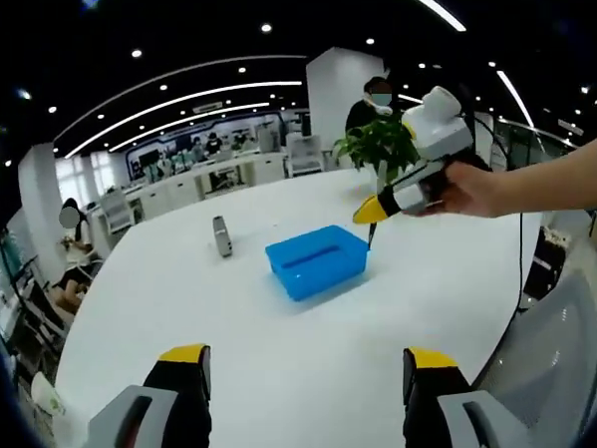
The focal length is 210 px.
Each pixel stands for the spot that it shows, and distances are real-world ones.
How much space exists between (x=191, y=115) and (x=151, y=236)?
16.639 ft

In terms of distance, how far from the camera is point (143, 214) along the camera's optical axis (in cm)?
224.1

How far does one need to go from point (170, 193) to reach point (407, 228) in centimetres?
264.1

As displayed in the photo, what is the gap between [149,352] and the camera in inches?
9.21

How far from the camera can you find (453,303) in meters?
0.27

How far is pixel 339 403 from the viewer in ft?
0.55

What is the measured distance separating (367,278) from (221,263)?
0.32 m

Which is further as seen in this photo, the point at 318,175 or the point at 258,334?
the point at 318,175

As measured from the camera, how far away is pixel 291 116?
4878 millimetres

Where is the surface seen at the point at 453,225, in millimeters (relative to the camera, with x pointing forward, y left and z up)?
(507, -464, 7)

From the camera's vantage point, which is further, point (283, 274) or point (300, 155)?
point (300, 155)

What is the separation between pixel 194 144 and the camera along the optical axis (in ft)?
15.16

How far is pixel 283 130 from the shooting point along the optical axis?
15.903 ft

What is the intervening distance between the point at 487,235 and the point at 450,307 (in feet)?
1.21

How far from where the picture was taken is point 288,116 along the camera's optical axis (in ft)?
15.96

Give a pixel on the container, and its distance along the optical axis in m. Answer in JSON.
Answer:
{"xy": [316, 260], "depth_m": 0.428}

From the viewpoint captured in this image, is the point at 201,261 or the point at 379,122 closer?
the point at 201,261

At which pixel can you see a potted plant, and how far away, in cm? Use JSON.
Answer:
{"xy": [377, 142], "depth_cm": 64.0}

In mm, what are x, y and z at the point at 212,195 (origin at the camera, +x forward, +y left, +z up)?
(4385, 1901, 673)
